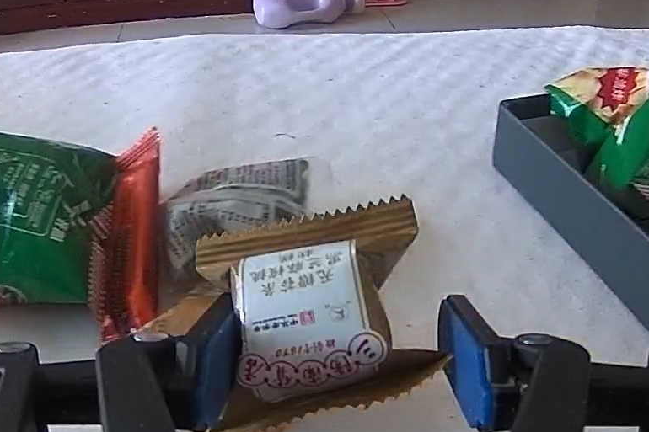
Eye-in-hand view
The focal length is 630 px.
How wide does the white label at 310,338 measure in millimeters? Answer: 25 mm
So how far away from us is the white label at 310,338 in this picture in millimeters? Answer: 123 mm
